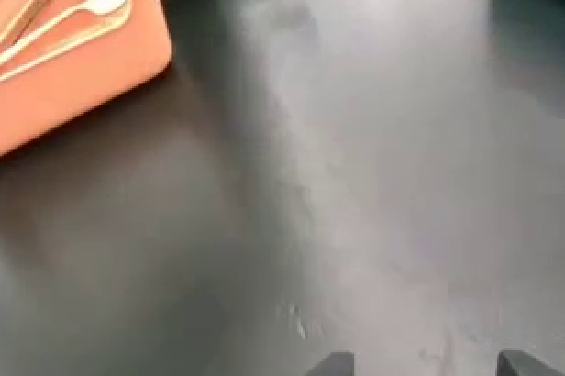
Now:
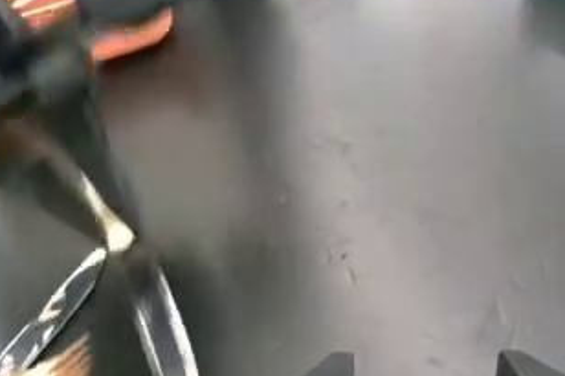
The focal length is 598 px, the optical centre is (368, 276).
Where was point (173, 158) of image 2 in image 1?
[138, 213]
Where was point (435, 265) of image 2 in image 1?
[396, 316]
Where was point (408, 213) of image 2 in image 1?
[369, 262]
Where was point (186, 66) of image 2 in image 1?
[152, 116]
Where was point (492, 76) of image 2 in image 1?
[453, 113]
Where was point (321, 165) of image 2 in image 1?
[284, 215]
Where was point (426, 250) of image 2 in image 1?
[387, 300]
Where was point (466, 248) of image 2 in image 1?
[427, 297]
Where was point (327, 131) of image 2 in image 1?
[290, 178]
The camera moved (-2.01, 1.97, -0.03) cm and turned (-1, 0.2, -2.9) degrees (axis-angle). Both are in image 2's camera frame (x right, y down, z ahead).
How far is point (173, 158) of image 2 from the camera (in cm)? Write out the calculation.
Same point in image 1: (138, 213)
Lens distortion: small
Corrected for the turn = (138, 213) rotated by (1, -0.2, 2.9) degrees = (139, 191)
Parallax in x = 139 − 173 = -34 px
Pixels from centre = 139 − 368 = -229 px
Depth = (focal length × move right − pixels from centre × move ahead) ÷ parallax = (598 × (-2.01) − (-229) × (-0.03)) ÷ (-34) = (-1201.98 − 6.87) ÷ (-34) = -1208.85 ÷ (-34) = 35.6 cm
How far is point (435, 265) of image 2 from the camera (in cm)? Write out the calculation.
Same point in image 1: (396, 316)
Lens distortion: small
Corrected for the turn = (396, 316) rotated by (1, -0.2, 2.9) degrees = (392, 307)
Parallax in x = 392 − 435 = -43 px
Pixels from centre = 392 − 368 = 24 px
Depth = (focal length × move right − pixels from centre × move ahead) ÷ parallax = (598 × (-2.01) − 24 × (-0.03)) ÷ (-43) = (-1201.98 − (-0.72)) ÷ (-43) = -1201.26 ÷ (-43) = 27.9 cm
